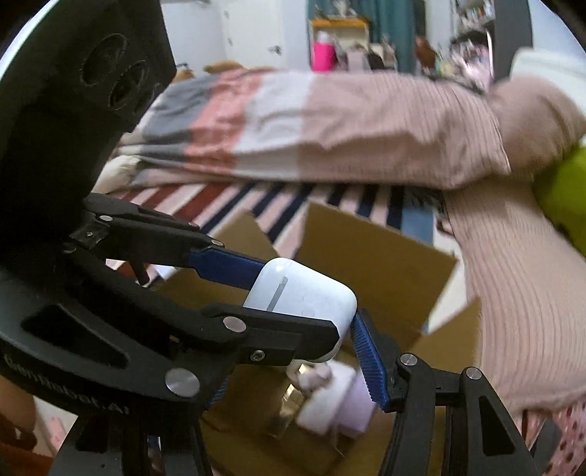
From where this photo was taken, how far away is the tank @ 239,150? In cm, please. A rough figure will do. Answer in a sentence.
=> I can't see the tank here.
